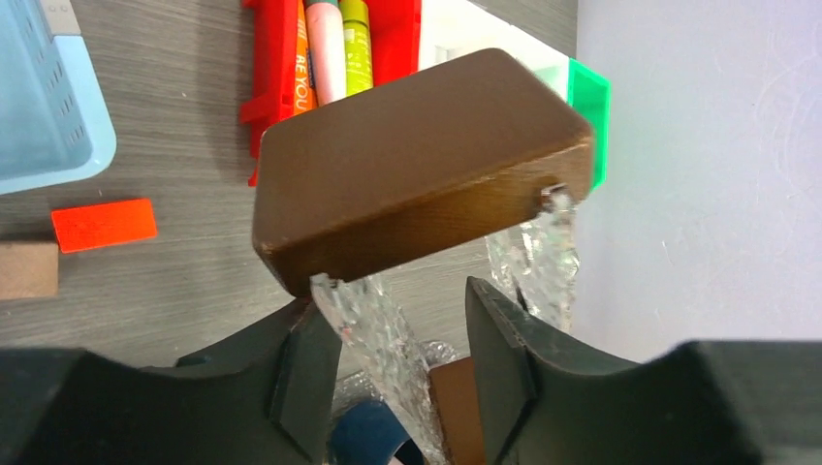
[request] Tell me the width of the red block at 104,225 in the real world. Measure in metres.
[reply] 0.025 metres
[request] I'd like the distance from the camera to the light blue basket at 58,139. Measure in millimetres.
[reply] 252 millimetres
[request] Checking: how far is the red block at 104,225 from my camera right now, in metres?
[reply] 0.254 metres
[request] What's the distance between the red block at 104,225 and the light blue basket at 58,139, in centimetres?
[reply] 5.8 centimetres
